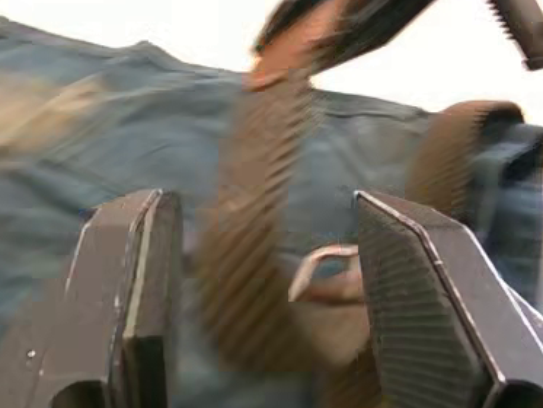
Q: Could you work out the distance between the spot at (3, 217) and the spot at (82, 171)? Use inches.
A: 2.5
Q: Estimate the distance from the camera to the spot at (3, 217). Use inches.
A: 11.9
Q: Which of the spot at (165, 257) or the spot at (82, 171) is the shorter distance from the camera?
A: spot at (165, 257)
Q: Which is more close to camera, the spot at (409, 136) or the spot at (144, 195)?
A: spot at (144, 195)
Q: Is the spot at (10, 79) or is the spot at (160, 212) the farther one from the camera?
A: spot at (10, 79)
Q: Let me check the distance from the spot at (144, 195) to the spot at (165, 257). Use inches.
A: 0.6
